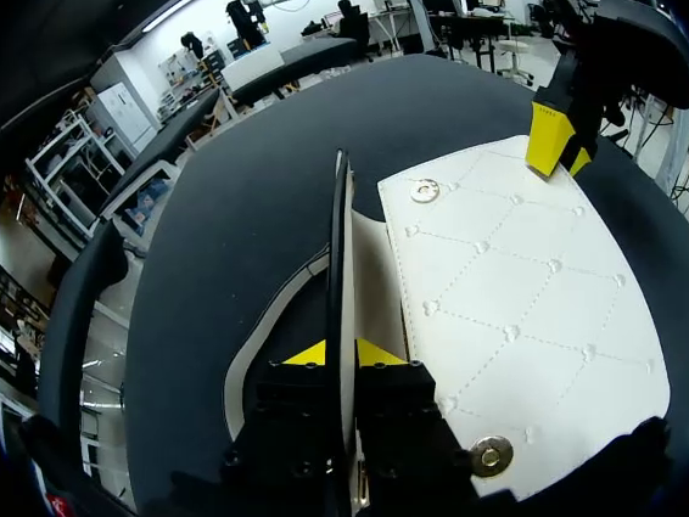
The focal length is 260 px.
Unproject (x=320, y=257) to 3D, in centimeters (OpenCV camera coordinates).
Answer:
(-2.0, -0.1, 21.8)

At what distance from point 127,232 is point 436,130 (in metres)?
1.767

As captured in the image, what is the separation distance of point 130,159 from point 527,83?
198.59 inches

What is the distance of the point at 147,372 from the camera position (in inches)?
8.23

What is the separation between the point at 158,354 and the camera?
219 mm

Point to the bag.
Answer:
[527,324]

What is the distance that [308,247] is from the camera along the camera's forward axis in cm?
23.2

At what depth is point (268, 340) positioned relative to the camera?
0.191 metres

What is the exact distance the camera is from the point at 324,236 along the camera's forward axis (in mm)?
233

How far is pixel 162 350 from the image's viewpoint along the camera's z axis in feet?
0.721

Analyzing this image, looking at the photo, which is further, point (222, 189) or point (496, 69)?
point (496, 69)

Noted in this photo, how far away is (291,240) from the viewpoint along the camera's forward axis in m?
0.245

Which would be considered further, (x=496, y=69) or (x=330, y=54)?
(x=496, y=69)

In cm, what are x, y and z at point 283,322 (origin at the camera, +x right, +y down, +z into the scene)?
(-4.8, 5.1, 19.5)

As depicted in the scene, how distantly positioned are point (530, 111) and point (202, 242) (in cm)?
48.7

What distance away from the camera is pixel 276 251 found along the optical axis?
0.799ft

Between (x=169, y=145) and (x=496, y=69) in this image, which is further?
(x=496, y=69)

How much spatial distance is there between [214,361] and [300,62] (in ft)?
4.492
